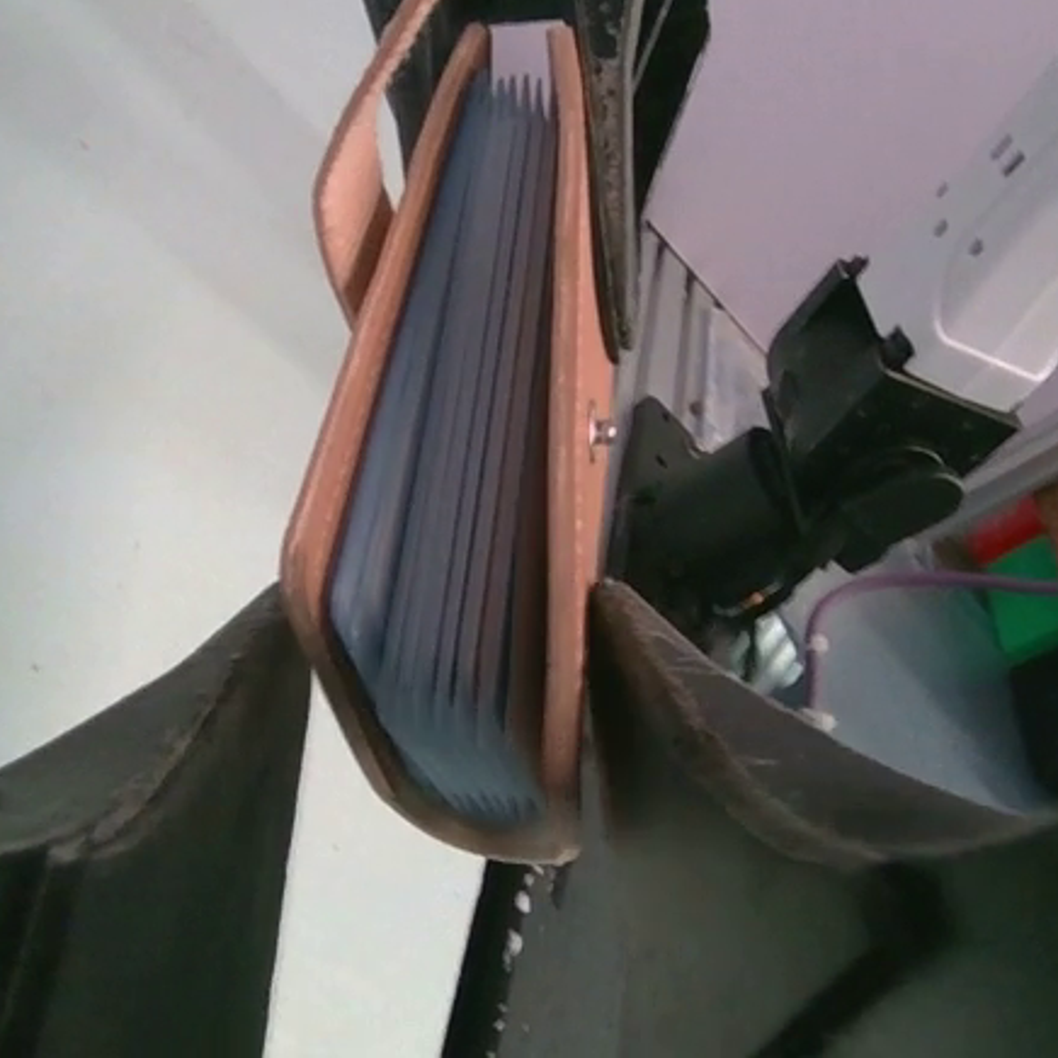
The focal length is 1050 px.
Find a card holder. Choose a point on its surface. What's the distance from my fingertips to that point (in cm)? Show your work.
Where the fingertips would meet: at (448, 604), depth ≈ 14.9 cm
Card holder: at (450, 501), depth ≈ 11.3 cm
Ahead = object depth - fingertip depth = 11.3 - 14.9 = -3.6 cm
Right of the fingertips ≈ 0.1 cm
Down from the fingertips ≈ -1.5 cm
Straight-line distance = sqrt(ahead^2 + right^2 + down^2) = sqrt((-3.6)^2 + 0.1^2 + (-1.5)^2) = 3.9 cm
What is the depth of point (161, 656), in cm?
25.6
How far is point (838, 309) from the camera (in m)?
0.379
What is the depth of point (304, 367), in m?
0.358
